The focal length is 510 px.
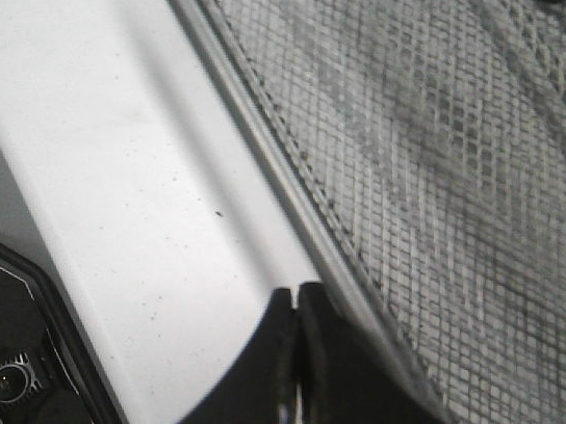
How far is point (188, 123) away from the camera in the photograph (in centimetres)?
20.7

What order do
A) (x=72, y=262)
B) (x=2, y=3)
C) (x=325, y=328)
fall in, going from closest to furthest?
(x=325, y=328) → (x=72, y=262) → (x=2, y=3)

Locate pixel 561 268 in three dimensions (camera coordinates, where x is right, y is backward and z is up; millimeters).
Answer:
(112, -208, -23)

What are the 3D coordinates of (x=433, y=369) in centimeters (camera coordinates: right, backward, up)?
(5.7, -19.7, -5.9)

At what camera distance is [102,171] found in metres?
0.200

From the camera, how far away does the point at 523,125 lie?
21.5cm

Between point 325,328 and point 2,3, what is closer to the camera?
point 325,328

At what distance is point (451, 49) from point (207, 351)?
6.33 inches

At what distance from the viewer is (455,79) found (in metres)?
0.216

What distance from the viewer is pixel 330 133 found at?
0.209 metres

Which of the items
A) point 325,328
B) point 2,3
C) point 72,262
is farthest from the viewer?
point 2,3

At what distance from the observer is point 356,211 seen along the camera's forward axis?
20.5 centimetres

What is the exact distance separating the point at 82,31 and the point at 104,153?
5.9 centimetres

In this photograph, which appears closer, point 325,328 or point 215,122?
point 325,328

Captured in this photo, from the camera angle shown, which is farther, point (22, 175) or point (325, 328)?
point (22, 175)

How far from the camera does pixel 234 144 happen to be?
20.7cm

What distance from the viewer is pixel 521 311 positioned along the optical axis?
0.667 ft

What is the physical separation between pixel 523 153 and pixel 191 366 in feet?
0.519

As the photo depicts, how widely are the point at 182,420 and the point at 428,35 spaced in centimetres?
19.9

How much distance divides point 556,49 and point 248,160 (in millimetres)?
143

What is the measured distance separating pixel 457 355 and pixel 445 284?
2.7 centimetres

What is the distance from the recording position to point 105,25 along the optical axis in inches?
8.68

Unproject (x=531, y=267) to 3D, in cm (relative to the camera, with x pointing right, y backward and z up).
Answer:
(10.0, -20.7, -2.2)
